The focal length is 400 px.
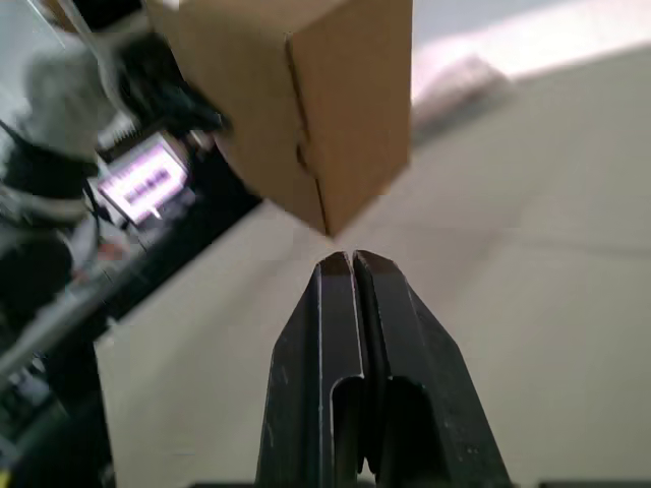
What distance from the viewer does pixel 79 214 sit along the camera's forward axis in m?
0.328

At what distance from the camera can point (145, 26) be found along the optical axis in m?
0.225

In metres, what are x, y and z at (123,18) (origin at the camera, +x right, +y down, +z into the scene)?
(-0.116, -0.127, 0.224)

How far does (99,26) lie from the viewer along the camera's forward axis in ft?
0.728

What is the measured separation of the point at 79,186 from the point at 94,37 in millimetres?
137

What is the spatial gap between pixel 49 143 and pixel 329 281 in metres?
0.303

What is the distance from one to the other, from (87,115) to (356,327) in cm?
29.7

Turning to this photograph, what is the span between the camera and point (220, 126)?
233 millimetres

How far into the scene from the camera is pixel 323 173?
0.603 feet

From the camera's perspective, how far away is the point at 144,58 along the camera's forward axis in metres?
0.227

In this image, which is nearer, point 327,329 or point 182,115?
point 327,329

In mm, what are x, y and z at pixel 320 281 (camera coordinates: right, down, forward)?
(-1, 7, 77)

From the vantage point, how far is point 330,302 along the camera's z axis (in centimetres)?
7.2

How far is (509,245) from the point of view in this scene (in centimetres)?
34.8

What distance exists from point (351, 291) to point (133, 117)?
0.717 ft

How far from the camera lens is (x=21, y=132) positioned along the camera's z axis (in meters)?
0.284

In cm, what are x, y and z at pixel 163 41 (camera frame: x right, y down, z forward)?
(-9.4, -11.5, 22.6)

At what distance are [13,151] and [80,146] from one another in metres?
0.047

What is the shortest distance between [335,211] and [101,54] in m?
0.160
